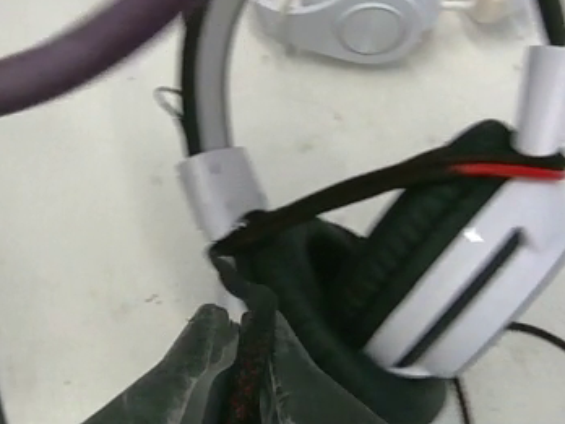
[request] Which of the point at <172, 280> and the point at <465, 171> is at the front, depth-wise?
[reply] the point at <465, 171>
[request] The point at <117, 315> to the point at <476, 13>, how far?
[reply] 31.7 centimeters
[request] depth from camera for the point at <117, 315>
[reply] 44.2 centimeters
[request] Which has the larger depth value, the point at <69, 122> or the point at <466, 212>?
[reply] the point at <69, 122>
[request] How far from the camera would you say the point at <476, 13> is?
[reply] 49.5 centimeters
